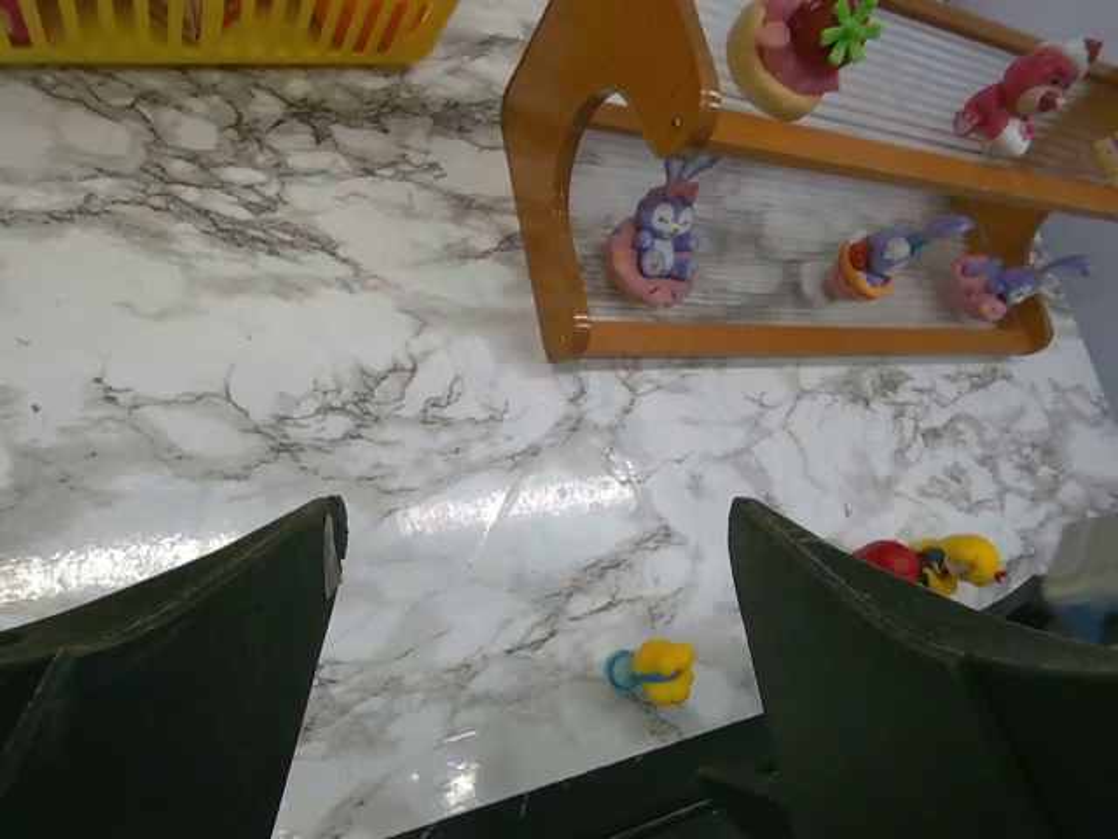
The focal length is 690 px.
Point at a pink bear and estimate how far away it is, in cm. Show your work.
Position in the image: (1035, 86)
Opposite edges: (1007, 70), (1055, 109)
Size in the image = sqrt((1055 - 1007)^2 + (109 - 70)^2) = 62 px
True size: about 3.3 cm
Distance = focal length * true size / size in the image = 690 * 3.3 / 62 = 36.7 cm
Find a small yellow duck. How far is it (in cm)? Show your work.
Position in the image: (657, 668)
Opposite edges: (649, 640), (649, 701)
Size in the image = 701 - 640 = 61 px
True size: about 2.9 cm
Distance = focal length * true size / size in the image = 690 * 2.9 / 61 = 32.8 cm
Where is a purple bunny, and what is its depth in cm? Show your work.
Position in the image: (666, 243)
Opposite edges: (638, 208), (693, 219)
Size in the image = sqrt((693 - 638)^2 + (219 - 208)^2) = 56 px
True size: about 3.5 cm
Distance = focal length * true size / size in the image = 690 * 3.5 / 56 = 43.1 cm
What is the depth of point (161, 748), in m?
0.083
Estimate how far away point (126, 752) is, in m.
0.076
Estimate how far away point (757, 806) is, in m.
0.255
